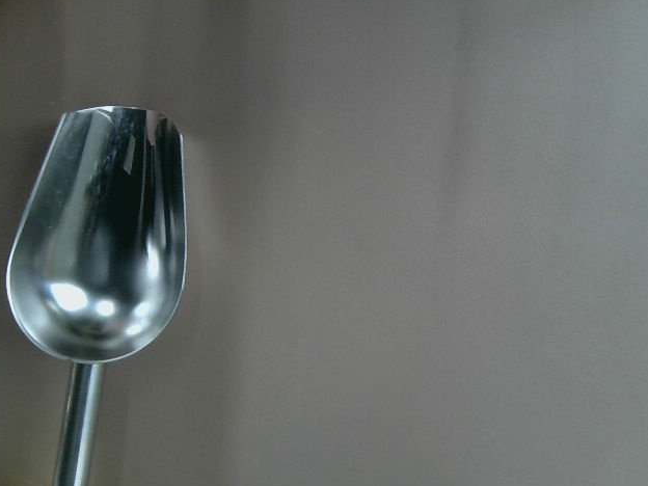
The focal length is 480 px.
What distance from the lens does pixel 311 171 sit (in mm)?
304

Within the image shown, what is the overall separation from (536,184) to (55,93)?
306mm

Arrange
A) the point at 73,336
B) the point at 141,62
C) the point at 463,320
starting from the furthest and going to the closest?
the point at 463,320 → the point at 141,62 → the point at 73,336

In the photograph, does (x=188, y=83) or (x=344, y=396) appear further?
(x=344, y=396)

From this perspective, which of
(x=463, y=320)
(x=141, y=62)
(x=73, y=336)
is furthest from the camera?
(x=463, y=320)

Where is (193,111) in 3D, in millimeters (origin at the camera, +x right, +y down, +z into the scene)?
(-81, -82, 298)

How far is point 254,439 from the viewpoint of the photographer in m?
0.33

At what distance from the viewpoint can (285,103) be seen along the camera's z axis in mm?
298

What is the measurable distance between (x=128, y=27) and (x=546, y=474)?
0.40m

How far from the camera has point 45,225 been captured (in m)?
0.27

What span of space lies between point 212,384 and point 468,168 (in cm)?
22.0

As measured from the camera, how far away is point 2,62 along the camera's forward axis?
0.29 m

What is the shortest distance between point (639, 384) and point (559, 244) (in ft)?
0.38

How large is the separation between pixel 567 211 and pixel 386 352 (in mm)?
149

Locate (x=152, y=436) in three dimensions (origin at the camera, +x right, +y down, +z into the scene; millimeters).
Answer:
(-117, 132, 328)

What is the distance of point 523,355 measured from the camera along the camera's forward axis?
12.72 inches

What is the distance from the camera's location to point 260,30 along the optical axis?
29.1 centimetres

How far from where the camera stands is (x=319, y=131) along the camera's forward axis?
11.82 inches

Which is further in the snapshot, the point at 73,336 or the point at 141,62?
the point at 141,62

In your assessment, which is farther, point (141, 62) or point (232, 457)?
point (232, 457)

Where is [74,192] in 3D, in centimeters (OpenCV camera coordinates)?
(-14.3, -2.9, 27.5)

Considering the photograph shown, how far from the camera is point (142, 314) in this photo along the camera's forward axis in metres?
0.28

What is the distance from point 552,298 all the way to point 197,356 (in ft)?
0.78
